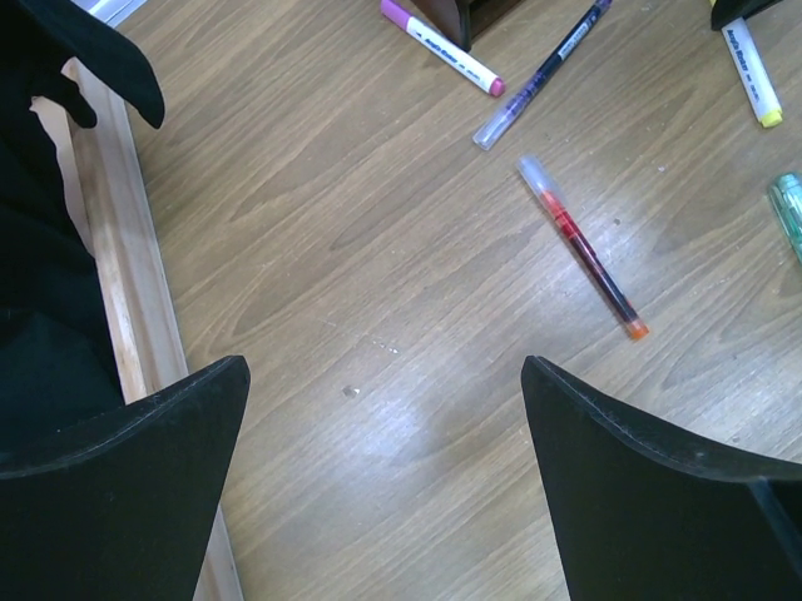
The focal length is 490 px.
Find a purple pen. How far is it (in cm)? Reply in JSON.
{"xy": [510, 112], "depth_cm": 34.4}
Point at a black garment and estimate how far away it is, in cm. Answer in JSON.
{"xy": [59, 381], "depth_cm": 29.4}
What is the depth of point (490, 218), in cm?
34.0
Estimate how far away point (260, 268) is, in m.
0.369
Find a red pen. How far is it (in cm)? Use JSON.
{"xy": [544, 187], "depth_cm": 32.8}
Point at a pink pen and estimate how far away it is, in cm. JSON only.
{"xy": [414, 25], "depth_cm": 36.9}
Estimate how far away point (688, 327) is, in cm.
30.3
